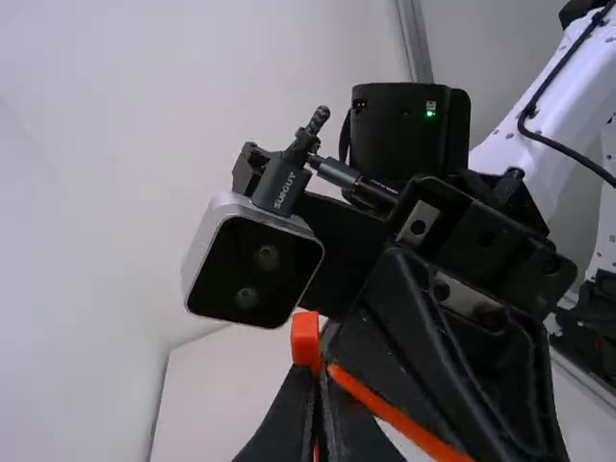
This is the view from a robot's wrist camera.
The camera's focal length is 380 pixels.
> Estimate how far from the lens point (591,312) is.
about 17.0 in
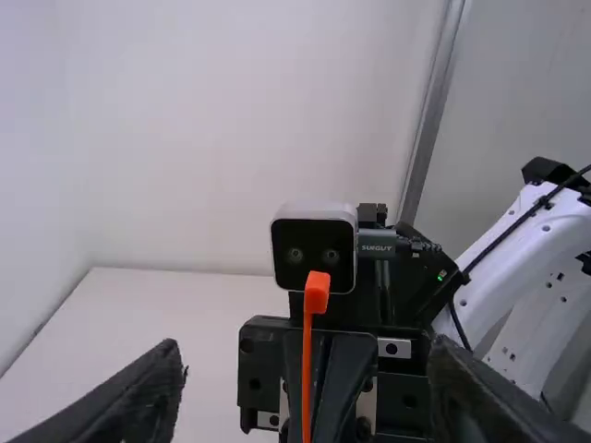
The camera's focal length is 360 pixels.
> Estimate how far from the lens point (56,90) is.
about 29.0 in
